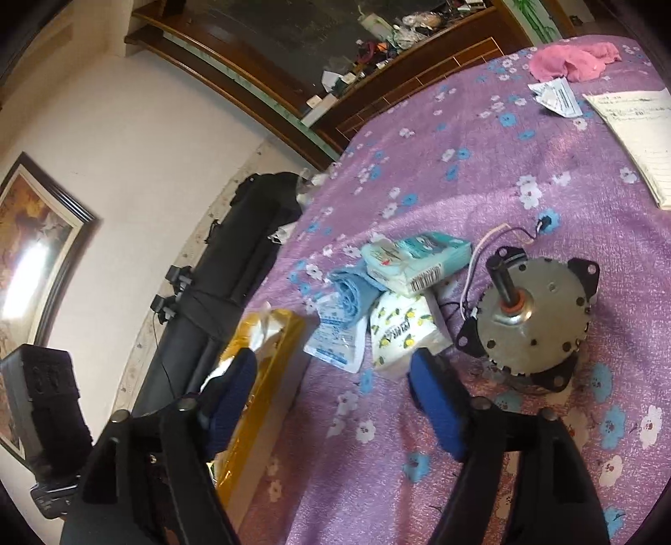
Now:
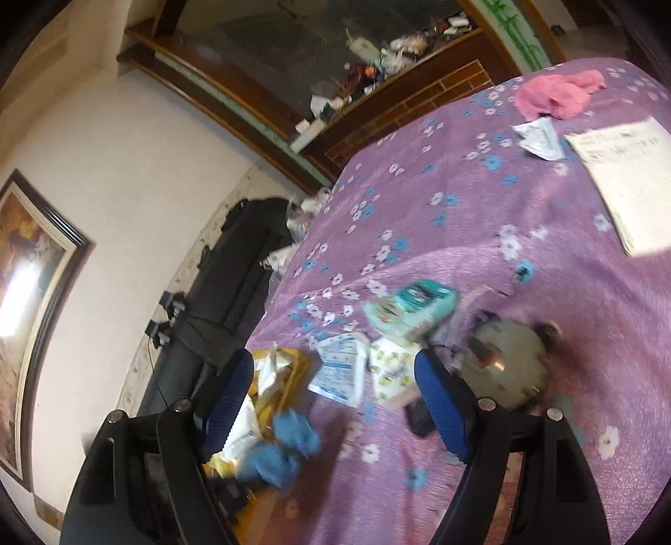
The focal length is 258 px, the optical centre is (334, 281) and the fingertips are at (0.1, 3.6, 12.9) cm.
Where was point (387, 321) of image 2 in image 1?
[390, 263]
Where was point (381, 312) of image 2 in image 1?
[383, 255]
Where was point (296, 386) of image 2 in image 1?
[287, 350]
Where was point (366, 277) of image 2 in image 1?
[369, 230]
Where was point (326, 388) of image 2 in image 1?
[323, 350]
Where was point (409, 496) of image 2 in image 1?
[408, 488]
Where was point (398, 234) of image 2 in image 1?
[406, 190]
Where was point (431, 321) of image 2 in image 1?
[441, 270]
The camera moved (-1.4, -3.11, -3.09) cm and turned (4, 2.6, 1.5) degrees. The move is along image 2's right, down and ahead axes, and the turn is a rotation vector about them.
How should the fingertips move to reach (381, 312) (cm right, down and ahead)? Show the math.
Same point in image 1: (383, 255)
Lens distortion: small
Corrected for the turn = (383, 255) rotated by (-4, -2.6, -1.5) degrees = (370, 272)
Parallax in y = 272 - 312 = -40 px
Pixels from centre = 272 - 281 = -9 px
Depth = (focal length * move down - pixels from centre * move ahead) / parallax = (258 * (-3.11) - (-9) * (-3.09)) / (-40) = (-802.38 - 27.81) / (-40) = -830.19 / (-40) = 20.8 cm
Right of the camera = (x - centre x) * depth / focal length = (381 - 334) * 20.8 / 258 = 3.8 cm
Down from the camera = (y - centre y) * depth / focal length = (312 - 281) * 20.8 / 258 = 2.5 cm
From the fingertips = (right, down, depth) - fingertips = (3.8, 2.5, 20.8) - (0.1, 3.6, 12.9) = (3.7, -1.1, 7.9) cm
Between the fingers? no
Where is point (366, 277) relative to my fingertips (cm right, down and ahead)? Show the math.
Same point in image 1: (369, 230)
Lens distortion: small
Corrected for the turn = (369, 230) rotated by (-4, -2.6, -1.5) degrees = (356, 248)
Parallax in y = 248 - 277 = -29 px
Pixels from centre = 248 - 281 = -33 px
Depth = (focal length * move down - pixels from centre * move ahead) / parallax = (258 * (-3.11) - (-33) * (-3.09)) / (-29) = (-802.38 - 101.97) / (-29) = -904.35 / (-29) = 31.2 cm
Right of the camera = (x - centre x) * depth / focal length = (366 - 334) * 31.2 / 258 = 3.9 cm
Down from the camera = (y - centre y) * depth / focal length = (277 - 281) * 31.2 / 258 = -0.5 cm
From the fingertips = (right, down, depth) - fingertips = (3.9, -0.5, 31.2) - (0.1, 3.6, 12.9) = (3.8, -4.1, 18.3) cm
Between the fingers? no
